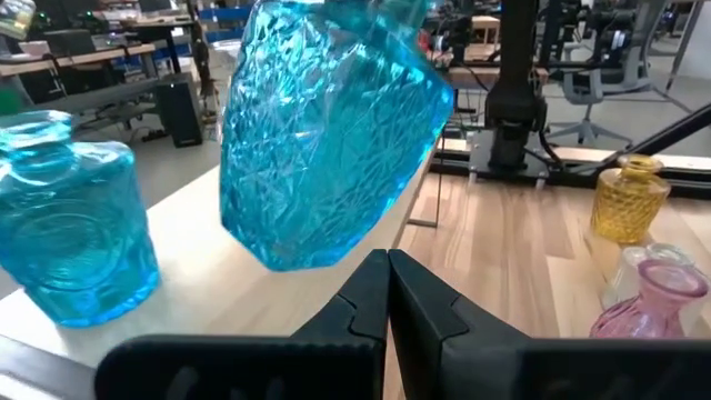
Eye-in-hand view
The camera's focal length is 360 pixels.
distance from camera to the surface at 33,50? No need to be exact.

Around 2.53 metres

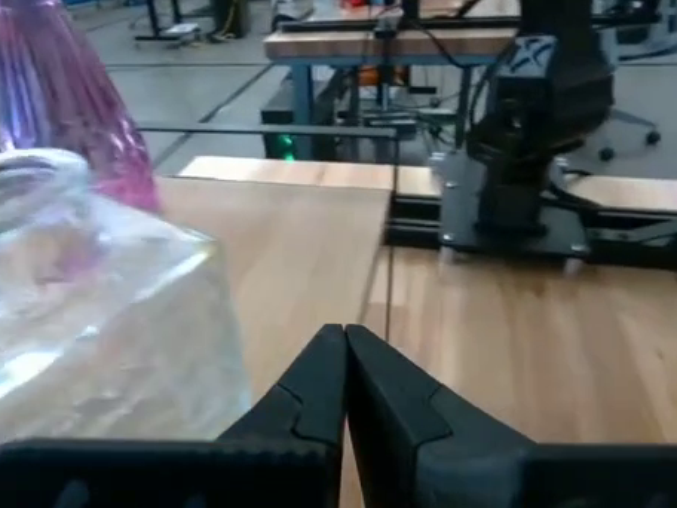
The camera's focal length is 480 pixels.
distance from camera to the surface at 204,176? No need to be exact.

Around 0.62 metres

